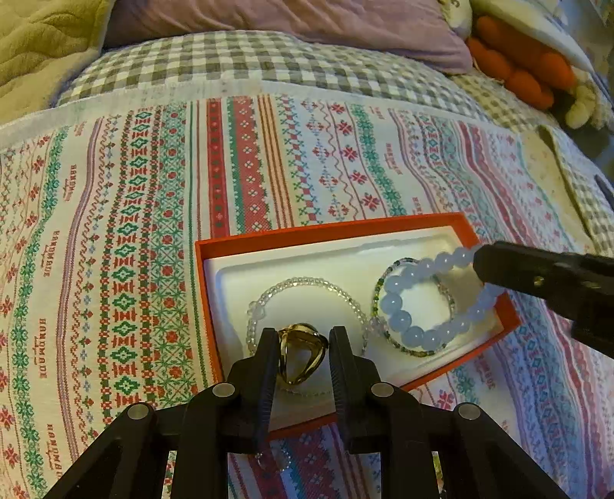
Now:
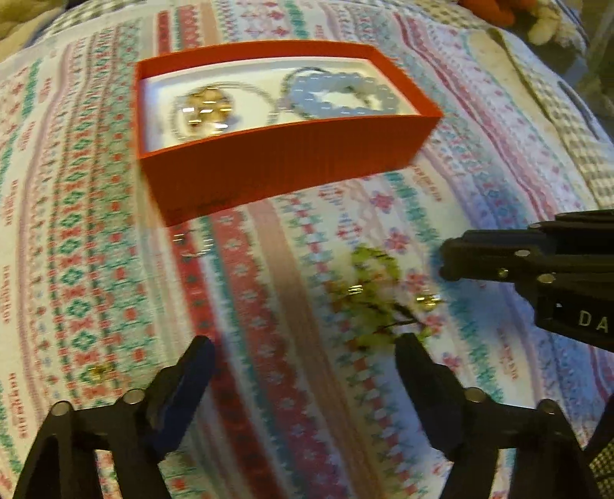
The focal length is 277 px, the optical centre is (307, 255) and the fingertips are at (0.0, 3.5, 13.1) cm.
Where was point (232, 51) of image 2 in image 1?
[313, 233]
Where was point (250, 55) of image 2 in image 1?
[333, 236]
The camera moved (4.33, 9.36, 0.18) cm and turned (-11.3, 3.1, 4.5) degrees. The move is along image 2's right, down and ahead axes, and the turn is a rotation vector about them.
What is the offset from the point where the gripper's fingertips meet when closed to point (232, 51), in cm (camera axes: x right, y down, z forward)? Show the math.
Same point in image 1: (313, 233)
Lens distortion: too large to triangulate
Depth by eye ≈ 14.0 cm
Right of the camera ≈ -4.9 cm
Down from the camera ≈ -13.4 cm
From the fingertips = (right, down, depth) - fingertips = (-4.9, -13.4, 14.0) - (0.0, 3.5, 13.1) = (-4.9, -16.9, 0.9) cm
Between the fingers? no
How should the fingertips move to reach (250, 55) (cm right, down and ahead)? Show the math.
Same point in image 1: (333, 236)
Lens distortion: too large to triangulate
Depth by eye ≈ 14.9 cm
Right of the camera ≈ -3.9 cm
Down from the camera ≈ -13.5 cm
From the fingertips = (right, down, depth) - fingertips = (-3.9, -13.5, 14.9) - (0.0, 3.5, 13.1) = (-3.9, -17.0, 1.8) cm
Between the fingers? no
